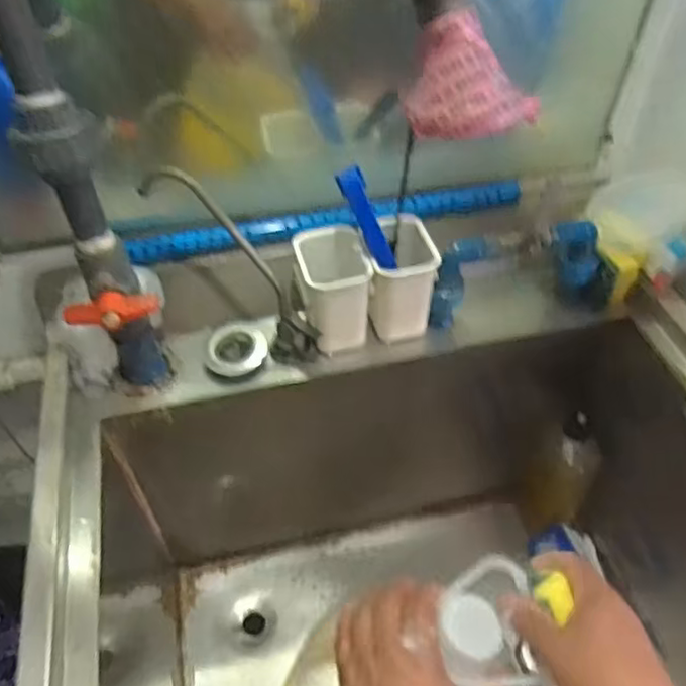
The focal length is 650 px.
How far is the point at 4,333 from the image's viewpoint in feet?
2.67

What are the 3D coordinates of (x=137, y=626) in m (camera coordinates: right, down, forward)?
(-0.277, 0.383, 0.883)

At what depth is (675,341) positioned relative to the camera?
0.72 m

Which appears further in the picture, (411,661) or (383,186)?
(383,186)

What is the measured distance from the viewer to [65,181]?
0.55 m

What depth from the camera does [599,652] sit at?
396mm

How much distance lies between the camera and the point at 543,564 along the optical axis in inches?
18.84

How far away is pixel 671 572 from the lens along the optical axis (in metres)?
0.89

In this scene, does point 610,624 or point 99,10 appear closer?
point 610,624

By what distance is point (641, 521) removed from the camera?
0.91 metres

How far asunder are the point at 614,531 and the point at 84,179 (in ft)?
2.71

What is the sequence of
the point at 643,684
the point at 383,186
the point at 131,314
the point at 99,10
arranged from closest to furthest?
1. the point at 643,684
2. the point at 131,314
3. the point at 383,186
4. the point at 99,10

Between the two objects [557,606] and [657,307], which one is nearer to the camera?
[557,606]

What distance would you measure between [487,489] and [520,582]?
607mm

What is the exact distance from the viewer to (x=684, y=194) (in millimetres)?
726

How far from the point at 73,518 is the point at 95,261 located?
0.24 metres

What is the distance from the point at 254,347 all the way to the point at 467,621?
1.249 ft

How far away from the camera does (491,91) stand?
1.061 ft

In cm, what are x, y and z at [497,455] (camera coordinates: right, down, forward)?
(25.2, 18.3, 106.6)

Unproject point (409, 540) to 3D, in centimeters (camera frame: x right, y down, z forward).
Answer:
(9.9, 29.4, 97.7)

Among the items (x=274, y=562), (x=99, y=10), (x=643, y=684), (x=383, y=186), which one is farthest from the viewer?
(x=99, y=10)

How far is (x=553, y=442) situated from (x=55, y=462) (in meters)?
0.61

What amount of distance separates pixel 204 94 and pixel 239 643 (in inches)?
34.27
